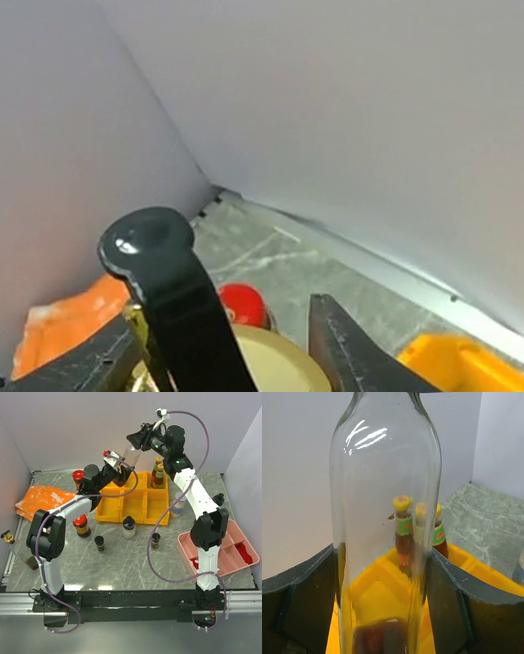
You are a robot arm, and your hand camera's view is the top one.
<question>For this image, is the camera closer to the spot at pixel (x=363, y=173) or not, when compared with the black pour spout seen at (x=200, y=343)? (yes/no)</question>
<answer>no</answer>
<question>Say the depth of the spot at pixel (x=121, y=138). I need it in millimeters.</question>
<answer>roughly 792 mm</answer>
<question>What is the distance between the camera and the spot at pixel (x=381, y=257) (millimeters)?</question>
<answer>roughly 671 mm</answer>
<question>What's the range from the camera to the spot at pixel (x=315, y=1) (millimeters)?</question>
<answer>roughly 445 mm</answer>
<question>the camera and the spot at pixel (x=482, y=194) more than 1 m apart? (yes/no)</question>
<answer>no</answer>
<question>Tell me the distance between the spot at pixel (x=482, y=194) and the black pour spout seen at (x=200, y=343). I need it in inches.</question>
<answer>roughly 16.5 in</answer>
